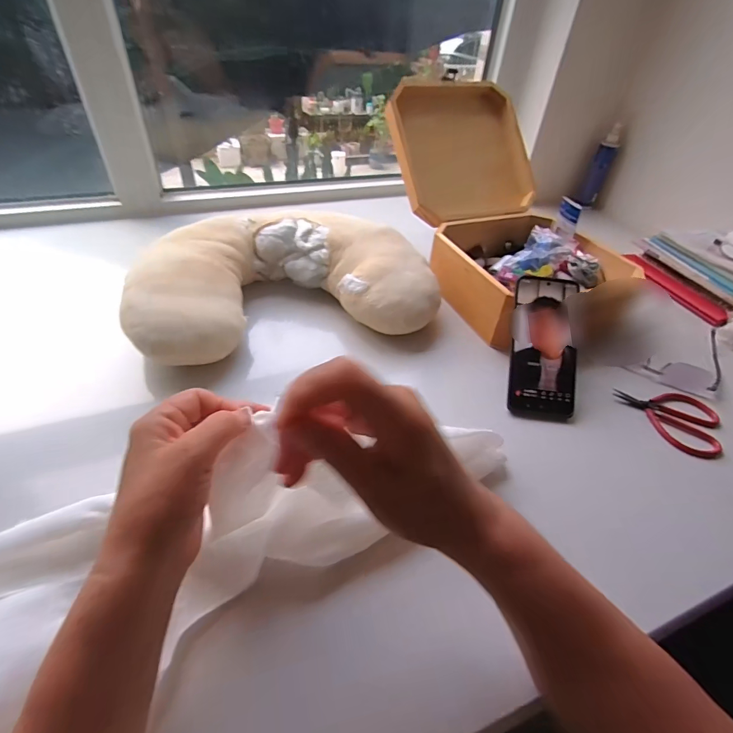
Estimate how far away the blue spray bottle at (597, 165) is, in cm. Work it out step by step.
Edges: (620, 122), (583, 205)
Real span parallel to the image plane: about 20.6 cm
Apparent span = sqrt((620 - 583)^2 + (205 - 122)^2) = 91 px
Focal length: about 400 px
Distance = focal length * real span / apparent span = 400 * 20.6 / 91 = 90.5 cm
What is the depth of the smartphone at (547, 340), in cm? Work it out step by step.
Edges: (548, 278), (540, 420)
Real span parallel to the image plane: about 16.5 cm
Apparent span = sqrt((548 - 540)^2 + (420 - 278)^2) = 142 px
Distance = focal length * real span / apparent span = 400 * 16.5 / 142 = 46.5 cm
